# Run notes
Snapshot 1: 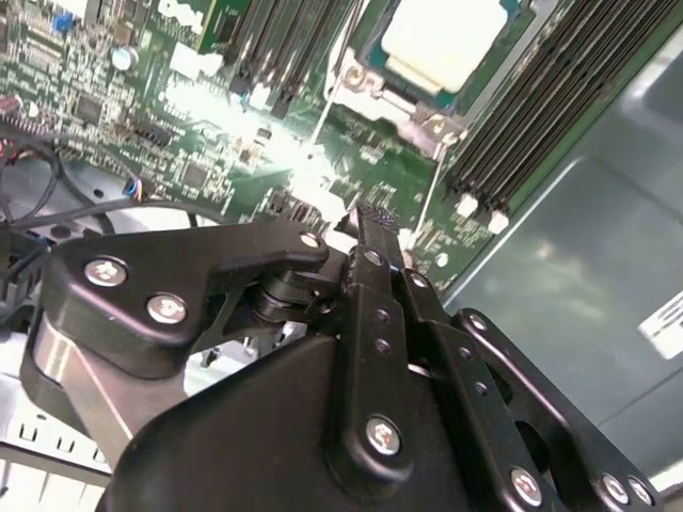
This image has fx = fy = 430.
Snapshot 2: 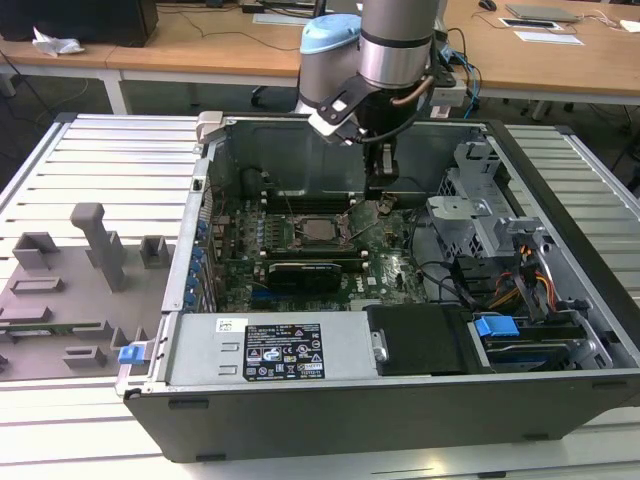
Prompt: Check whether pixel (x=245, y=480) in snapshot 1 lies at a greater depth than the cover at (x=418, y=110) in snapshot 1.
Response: no

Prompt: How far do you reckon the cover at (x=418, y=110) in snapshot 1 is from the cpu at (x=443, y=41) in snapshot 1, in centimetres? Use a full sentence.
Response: Measured point to point, the cover at (x=418, y=110) in snapshot 1 and the cpu at (x=443, y=41) in snapshot 1 are 3.1 centimetres apart.

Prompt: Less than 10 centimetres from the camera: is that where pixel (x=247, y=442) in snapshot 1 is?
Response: yes

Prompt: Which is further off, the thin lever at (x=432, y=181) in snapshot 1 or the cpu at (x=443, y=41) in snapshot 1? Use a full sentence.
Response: Of the thin lever at (x=432, y=181) in snapshot 1 and the cpu at (x=443, y=41) in snapshot 1, the more remote from the camera is the thin lever.

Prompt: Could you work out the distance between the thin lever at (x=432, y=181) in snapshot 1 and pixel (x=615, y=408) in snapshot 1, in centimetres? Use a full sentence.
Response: In the real scene, the thin lever at (x=432, y=181) in snapshot 1 and pixel (x=615, y=408) in snapshot 1 are separated by 20.4 centimetres, point to point.

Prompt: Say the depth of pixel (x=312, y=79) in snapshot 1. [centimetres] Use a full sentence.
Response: Pixel (x=312, y=79) in snapshot 1 lies at roughly 19.9 centimetres from the camera.

